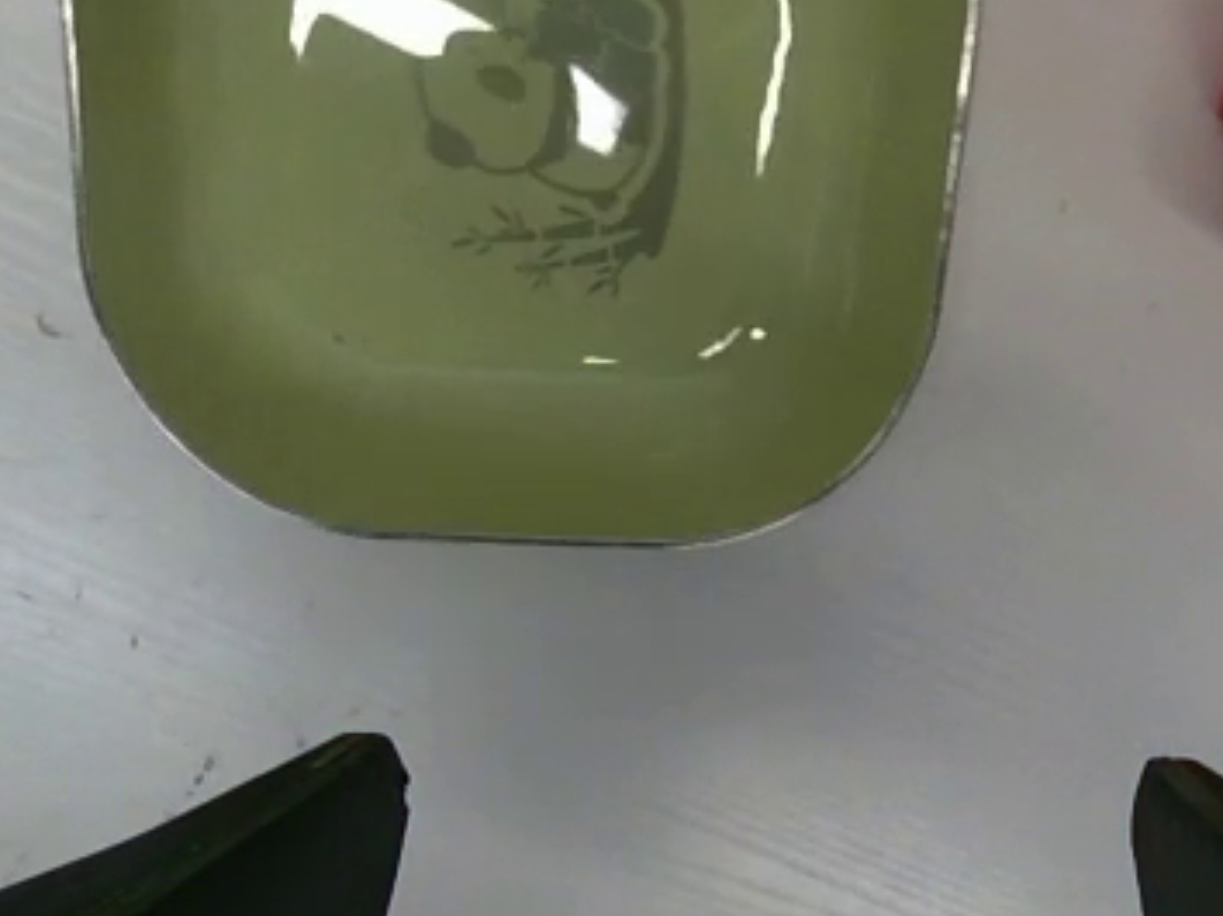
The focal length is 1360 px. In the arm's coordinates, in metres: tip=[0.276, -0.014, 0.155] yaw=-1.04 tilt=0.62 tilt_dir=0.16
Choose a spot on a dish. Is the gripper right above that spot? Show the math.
Dish: pixel (519, 108)
Where the gripper would land: (628, 509)
Error right in the image ≈ -0.015 m
Error up in the image ≈ 0.075 m
Image right, in the arm's axes = (cos(yaw), sin(yaw)) = (cos(-1.04), sin(-1.04)) = (0.506, -0.862)
Image up, in the arm's axes = (-sin(yaw), cos(yaw)) = (0.862, 0.506)
Move = error right × image right + error up × image up = -0.015 × (0.506, -0.862) + 0.075 × (0.862, 0.506) = (0.057, 0.051) m
Target = tip + move = (0.276, -0.014) + (0.057, 0.051) = (0.333, 0.037) m
Distance to move = √(0.057² + 0.051²) = 0.076 m
Lined up (within 0.02 m)? 0.076 ≥ 0.02, so no
